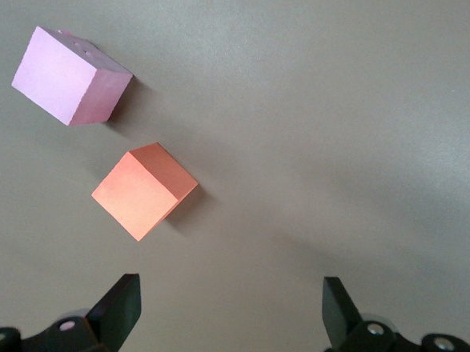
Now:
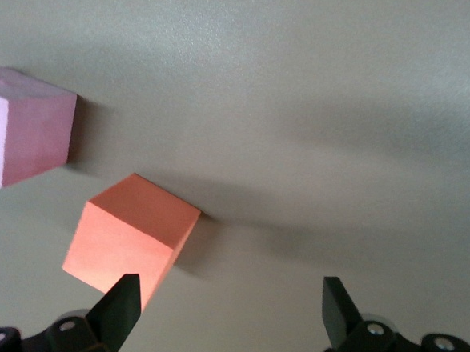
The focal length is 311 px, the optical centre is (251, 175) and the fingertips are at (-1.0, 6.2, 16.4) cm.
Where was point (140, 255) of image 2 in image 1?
[153, 198]
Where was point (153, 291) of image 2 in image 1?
[152, 227]
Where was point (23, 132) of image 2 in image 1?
[95, 91]
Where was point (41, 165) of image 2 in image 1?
[93, 117]
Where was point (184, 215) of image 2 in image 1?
[187, 181]
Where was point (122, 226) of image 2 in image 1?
[146, 174]
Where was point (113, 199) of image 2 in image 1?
[143, 155]
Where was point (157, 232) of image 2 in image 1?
[169, 185]
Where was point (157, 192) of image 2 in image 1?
[171, 160]
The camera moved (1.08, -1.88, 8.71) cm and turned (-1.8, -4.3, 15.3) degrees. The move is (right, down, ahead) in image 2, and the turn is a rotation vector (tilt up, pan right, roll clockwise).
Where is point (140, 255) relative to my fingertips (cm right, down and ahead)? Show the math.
Match in image 1: (153, 198)
Lens distortion: small
Without the rotation = (153, 198) rotated by (1.8, 4.3, -15.3) degrees = (186, 209)
Shift in x = 186 - 140 = 46 px
Pixels from centre = 186 - 251 = -65 px
Depth = (focal length * move right - pixels from centre * move ahead) / shift = (311 * 1.08 - (-65) * 8.71) / 46 = (335.88 - (-566.15)) / 46 = 902.03 / 46 = 19.6 cm
Right of the camera = (x - centre x) * depth / focal length = (140 - 251) * 19.6 / 311 = -7.0 cm
Down from the camera = (y - centre y) * depth / focal length = (255 - 175) * 19.6 / 311 = 5.0 cm
From the fingertips = (right, down, depth) - fingertips = (-7.0, 5.0, 19.6) - (-1.0, 6.2, 16.4) = (-6.0, -1.2, 3.2) cm
Between the fingers? no
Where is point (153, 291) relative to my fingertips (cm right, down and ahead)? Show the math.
Match in image 1: (152, 227)
Lens distortion: small
Without the rotation = (152, 227) rotated by (1.8, 4.3, -15.3) degrees = (193, 237)
Shift in y = 237 - 291 = -54 px
Pixels from centre = 237 - 175 = 62 px
Depth = (focal length * move down - pixels from centre * move ahead) / shift = (311 * (-1.88) - 62 * 8.71) / (-54) = (-584.68 - 540.02) / (-54) = -1124.7 / (-54) = 20.8 cm
Right of the camera = (x - centre x) * depth / focal length = (153 - 251) * 20.8 / 311 = -6.6 cm
Down from the camera = (y - centre y) * depth / focal length = (291 - 175) * 20.8 / 311 = 7.8 cm
From the fingertips = (right, down, depth) - fingertips = (-6.6, 7.8, 20.8) - (-1.0, 6.2, 16.4) = (-5.6, 1.6, 4.4) cm
Between the fingers? no
